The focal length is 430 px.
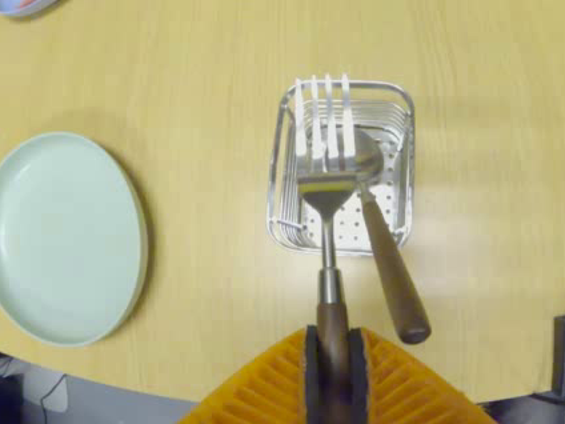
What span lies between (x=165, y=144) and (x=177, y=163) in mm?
24

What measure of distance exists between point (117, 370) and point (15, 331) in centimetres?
13.9

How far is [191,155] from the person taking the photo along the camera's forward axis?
35.2cm

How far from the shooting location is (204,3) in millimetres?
371

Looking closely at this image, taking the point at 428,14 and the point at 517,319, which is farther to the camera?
the point at 428,14

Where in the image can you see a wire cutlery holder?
[393,114]

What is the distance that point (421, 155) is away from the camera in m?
0.311

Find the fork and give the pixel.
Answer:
(327, 191)

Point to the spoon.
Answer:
(383, 234)

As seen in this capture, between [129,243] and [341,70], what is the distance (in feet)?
0.792

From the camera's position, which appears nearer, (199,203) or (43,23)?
(199,203)

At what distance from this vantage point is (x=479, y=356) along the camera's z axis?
279 millimetres

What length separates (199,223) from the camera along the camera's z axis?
34.2cm

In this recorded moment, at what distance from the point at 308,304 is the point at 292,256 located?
1.70 inches

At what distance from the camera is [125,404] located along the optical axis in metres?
1.200

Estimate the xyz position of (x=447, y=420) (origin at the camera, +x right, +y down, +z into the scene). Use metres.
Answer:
(0.035, 0.058, 0.084)

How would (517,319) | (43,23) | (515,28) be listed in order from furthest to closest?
1. (43,23)
2. (515,28)
3. (517,319)

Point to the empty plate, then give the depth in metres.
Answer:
[64, 236], 0.363 metres

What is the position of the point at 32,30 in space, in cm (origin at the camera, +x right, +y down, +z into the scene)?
(-32.7, -23.6, 42.3)

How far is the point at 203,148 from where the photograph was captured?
13.81 inches

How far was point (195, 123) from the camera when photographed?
14.01 inches
